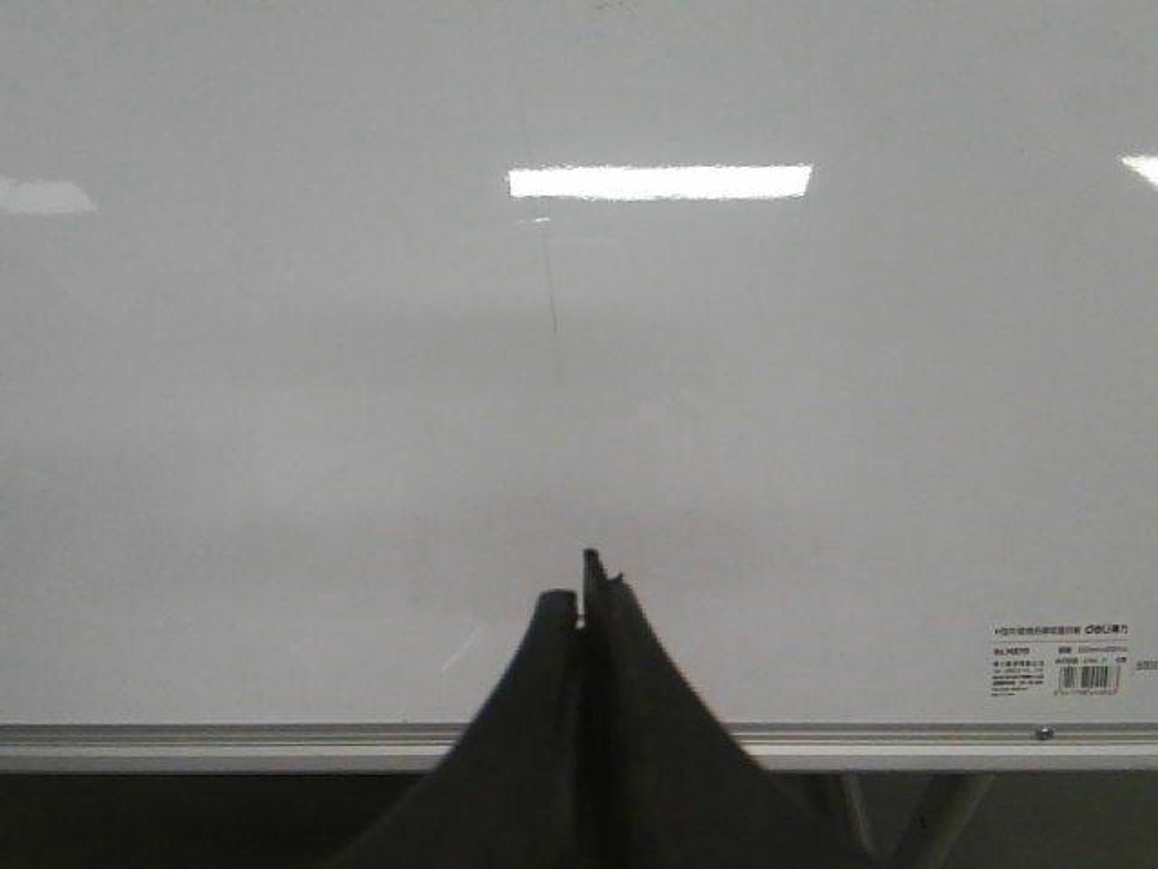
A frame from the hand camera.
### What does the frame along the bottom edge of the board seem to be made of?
Metal, probably aluminium

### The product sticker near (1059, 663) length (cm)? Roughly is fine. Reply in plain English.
The physical length of the product sticker near (1059, 663) comes to roughly 5 centimeters.

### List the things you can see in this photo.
A whiteboard with a metal frame, a printed label with a barcode, light reflections, slanted supports and dark gripper fingers.

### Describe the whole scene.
A glossy, mostly blank whiteboard fills most of the view, with bright lights reflected in its surface and a printed label in its lower right corner. A metal frame edge runs along its bottom, with a dark area and slanted supports below. The dark fingers of a gripper reach up from the bottom of the picture.

